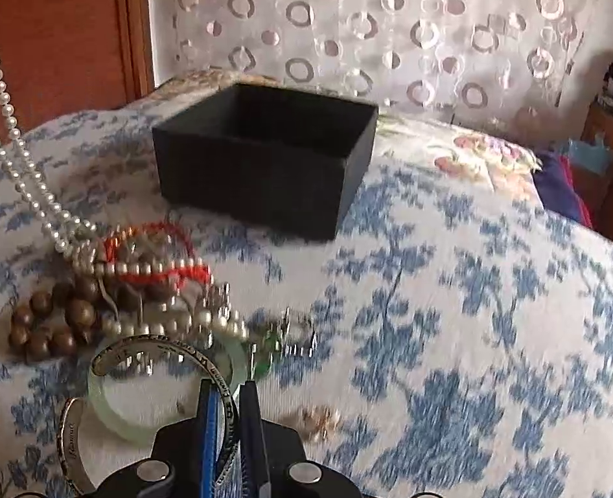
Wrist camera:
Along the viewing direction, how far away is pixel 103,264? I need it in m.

approx. 0.17m

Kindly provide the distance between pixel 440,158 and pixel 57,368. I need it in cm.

approx. 112cm

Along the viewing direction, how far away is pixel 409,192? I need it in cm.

approx. 31cm

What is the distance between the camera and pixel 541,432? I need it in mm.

approx. 157mm

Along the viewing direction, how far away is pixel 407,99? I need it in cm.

approx. 197cm

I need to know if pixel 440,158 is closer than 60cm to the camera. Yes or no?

no

